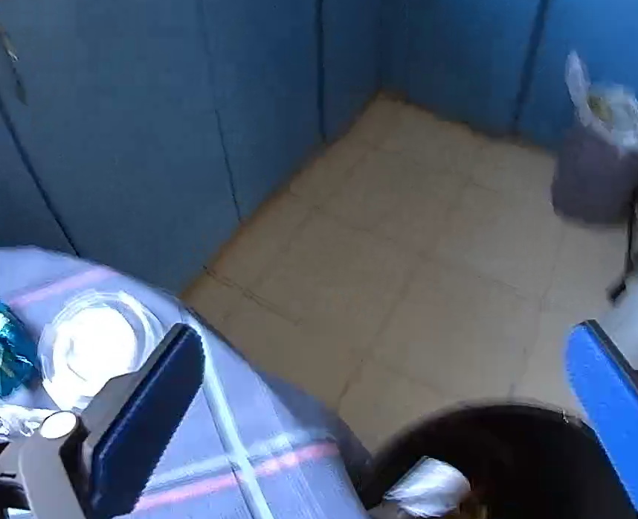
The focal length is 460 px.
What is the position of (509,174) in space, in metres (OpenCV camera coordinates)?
(0.550, -0.241, 1.231)

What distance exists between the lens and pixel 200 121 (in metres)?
0.810

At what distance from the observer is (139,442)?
0.083 metres

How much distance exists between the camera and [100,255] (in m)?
0.728

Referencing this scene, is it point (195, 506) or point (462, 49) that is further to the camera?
point (462, 49)

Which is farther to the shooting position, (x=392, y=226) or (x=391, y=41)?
(x=391, y=41)

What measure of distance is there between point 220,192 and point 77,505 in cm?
94.4

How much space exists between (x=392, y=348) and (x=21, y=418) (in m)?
0.793

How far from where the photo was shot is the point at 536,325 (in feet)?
3.053

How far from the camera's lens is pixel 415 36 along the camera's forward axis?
122.9cm

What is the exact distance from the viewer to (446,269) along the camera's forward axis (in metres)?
1.041

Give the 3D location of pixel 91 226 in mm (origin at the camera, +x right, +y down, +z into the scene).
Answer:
(-376, -43, 686)

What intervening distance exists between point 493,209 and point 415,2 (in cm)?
63.7

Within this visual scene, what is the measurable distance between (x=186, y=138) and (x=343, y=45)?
1.833 ft

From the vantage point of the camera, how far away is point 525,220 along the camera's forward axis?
1.121m

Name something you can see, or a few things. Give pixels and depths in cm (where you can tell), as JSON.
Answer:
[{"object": "silver blister pack", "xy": [3, 418]}, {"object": "clear plastic lid", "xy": [100, 347]}, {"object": "teal foil wrapper", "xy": [3, 339], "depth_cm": 24.2}]

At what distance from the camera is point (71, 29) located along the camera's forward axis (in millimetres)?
489

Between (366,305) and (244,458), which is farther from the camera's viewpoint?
(366,305)
